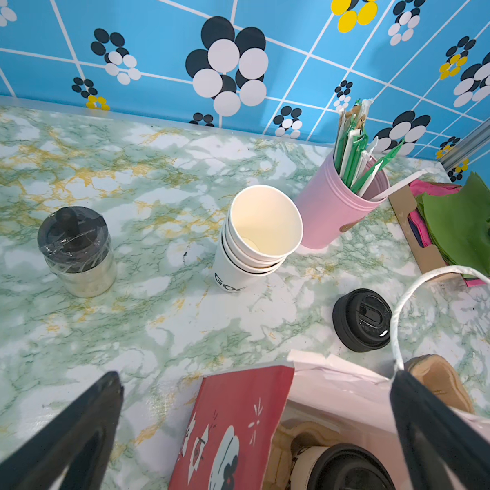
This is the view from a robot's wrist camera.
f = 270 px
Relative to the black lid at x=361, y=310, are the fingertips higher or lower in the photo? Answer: lower
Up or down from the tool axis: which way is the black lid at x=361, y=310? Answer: down
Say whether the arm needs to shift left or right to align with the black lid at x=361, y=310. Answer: right
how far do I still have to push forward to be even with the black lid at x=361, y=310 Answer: 10.6 inches
